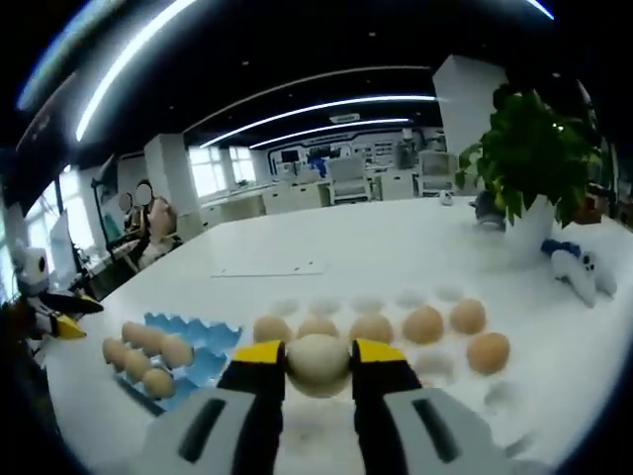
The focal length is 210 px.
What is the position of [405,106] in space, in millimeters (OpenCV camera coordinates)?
(2530, -4090, 4750)

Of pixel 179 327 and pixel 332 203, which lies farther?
pixel 332 203

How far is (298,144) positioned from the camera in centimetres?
607.7

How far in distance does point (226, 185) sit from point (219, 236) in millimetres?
5645

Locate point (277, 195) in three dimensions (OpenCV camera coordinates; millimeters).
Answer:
(-552, -656, 2662)

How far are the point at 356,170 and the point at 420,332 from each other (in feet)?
7.881

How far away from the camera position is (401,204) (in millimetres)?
788

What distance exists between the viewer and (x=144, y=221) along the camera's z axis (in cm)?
165.9

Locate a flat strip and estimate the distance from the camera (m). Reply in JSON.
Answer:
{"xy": [268, 269], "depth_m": 0.448}

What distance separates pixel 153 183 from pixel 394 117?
6.673m

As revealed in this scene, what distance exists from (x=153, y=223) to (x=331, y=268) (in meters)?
2.166

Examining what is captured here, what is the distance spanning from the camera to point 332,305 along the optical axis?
0.294 m

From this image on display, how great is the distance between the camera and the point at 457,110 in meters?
2.101

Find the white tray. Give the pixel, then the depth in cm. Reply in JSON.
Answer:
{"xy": [442, 367], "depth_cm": 12.4}

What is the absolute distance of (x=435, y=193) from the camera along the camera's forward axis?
216.7 cm

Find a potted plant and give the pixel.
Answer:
[535, 163]

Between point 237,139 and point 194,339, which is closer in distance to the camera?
point 194,339

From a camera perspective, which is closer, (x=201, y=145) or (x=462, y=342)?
(x=462, y=342)

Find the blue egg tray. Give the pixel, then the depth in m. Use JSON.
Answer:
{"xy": [212, 339], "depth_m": 0.225}

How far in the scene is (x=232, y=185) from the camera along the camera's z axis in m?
5.655

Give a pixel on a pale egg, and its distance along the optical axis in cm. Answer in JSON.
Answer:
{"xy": [317, 364], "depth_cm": 9.5}

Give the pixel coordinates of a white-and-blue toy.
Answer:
(577, 269)

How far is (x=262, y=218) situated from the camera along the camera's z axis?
39.52 inches
